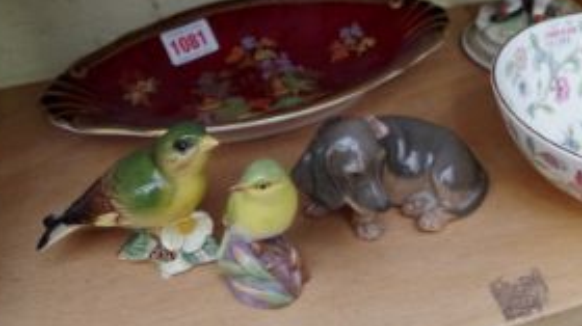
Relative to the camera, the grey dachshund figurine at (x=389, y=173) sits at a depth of 22.5 in.
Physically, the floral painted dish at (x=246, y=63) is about 10.1 in in length.
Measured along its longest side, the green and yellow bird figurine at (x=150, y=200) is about 4.0 in.
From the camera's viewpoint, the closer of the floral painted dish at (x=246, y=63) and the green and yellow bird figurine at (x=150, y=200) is the green and yellow bird figurine.
